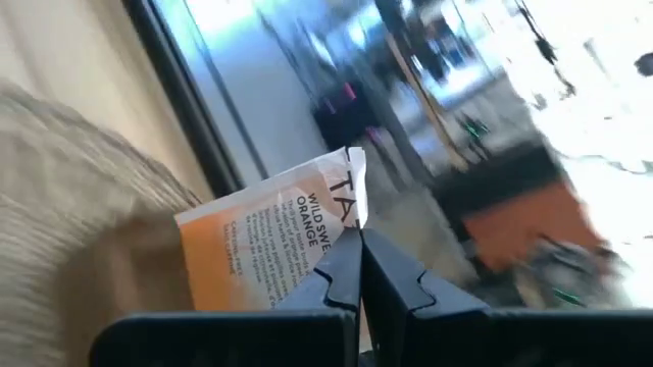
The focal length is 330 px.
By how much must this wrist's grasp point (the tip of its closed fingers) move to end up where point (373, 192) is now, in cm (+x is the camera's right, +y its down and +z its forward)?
(36.3, 5.3, 293.3)

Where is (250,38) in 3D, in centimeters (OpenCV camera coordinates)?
(-61.3, -108.5, 244.6)

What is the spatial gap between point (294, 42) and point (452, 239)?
2370 millimetres

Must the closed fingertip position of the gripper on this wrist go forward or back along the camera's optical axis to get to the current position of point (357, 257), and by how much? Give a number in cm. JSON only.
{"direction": "back", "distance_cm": 2.7}

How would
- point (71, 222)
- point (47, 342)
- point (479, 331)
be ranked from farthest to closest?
point (71, 222) → point (47, 342) → point (479, 331)

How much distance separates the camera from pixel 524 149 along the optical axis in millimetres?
2846

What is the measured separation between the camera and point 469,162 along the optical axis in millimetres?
2950

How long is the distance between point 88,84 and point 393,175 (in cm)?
290.7

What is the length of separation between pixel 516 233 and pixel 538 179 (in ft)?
1.713

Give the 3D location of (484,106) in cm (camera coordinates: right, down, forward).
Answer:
(128.4, -66.3, 280.7)

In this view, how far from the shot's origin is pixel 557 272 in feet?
9.399

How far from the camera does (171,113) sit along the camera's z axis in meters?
0.278

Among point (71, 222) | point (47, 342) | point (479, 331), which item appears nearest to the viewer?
point (479, 331)

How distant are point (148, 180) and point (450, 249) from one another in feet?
10.514

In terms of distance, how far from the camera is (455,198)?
3076 mm

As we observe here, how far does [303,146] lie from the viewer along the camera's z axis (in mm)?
2375

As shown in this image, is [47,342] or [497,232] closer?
[47,342]

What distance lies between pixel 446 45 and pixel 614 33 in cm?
125.0

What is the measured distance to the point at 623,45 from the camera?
2.543m

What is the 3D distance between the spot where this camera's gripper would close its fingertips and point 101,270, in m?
0.151

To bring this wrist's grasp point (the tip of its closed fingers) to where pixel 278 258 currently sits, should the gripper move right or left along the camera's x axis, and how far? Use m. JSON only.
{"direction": "left", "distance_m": 0.033}

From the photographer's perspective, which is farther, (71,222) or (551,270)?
(551,270)

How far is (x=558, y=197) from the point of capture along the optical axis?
2838mm

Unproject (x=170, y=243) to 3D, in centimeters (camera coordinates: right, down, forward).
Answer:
(-10.6, 3.8, 21.5)

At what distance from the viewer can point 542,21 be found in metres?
2.704

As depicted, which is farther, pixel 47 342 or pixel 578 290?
pixel 578 290

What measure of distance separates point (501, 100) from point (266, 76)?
193.2cm
